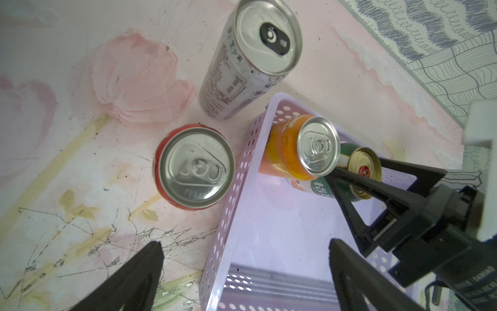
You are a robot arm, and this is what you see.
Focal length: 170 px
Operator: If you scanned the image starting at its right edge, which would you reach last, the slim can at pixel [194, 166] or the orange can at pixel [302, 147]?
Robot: the slim can
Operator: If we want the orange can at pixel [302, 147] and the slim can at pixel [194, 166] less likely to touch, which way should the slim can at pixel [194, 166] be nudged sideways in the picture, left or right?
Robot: left
